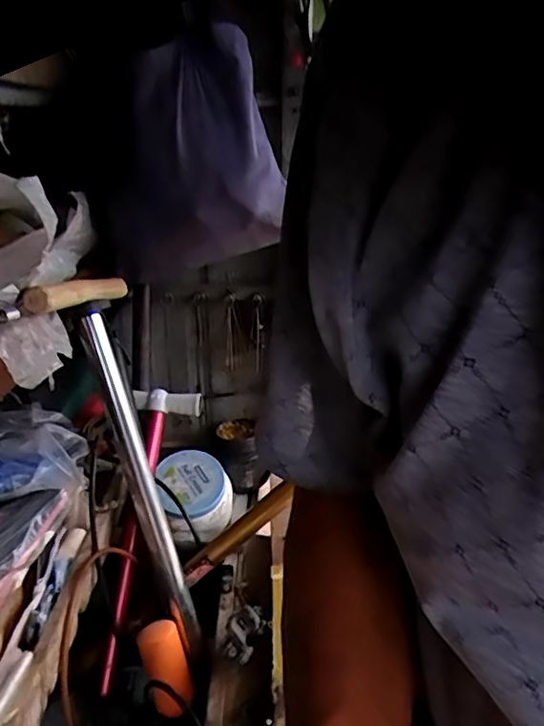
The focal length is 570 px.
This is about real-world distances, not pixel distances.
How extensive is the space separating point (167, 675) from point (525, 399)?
653mm

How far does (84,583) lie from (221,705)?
22.7 centimetres

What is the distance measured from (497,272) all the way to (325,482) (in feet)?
0.64

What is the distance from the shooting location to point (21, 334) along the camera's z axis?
577mm

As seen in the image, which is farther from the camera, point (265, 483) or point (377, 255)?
point (265, 483)

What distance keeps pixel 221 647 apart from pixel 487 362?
0.65 m

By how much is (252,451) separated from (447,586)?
32.77 inches

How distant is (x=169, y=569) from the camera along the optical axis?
748 millimetres

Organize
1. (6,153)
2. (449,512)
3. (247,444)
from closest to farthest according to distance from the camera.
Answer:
1. (449,512)
2. (6,153)
3. (247,444)

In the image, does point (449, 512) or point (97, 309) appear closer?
point (449, 512)

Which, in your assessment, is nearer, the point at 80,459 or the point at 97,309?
the point at 97,309

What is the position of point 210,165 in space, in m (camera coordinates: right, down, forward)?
(-0.081, -0.260, 0.756)

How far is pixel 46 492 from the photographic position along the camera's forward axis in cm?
68.5

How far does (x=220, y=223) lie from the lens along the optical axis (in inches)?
29.94

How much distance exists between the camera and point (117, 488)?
2.998ft

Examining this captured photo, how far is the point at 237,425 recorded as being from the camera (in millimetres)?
1071

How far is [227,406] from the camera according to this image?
3.624 ft

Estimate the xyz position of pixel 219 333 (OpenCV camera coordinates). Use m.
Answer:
(-0.094, -0.053, 1.039)

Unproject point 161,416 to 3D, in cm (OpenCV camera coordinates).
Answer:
(-17.7, 8.5, 91.9)

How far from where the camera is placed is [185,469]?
93.9 centimetres

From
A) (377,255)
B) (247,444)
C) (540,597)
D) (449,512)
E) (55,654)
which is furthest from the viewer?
(247,444)

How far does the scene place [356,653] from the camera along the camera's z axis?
10.95 inches

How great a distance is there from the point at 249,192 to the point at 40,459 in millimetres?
428
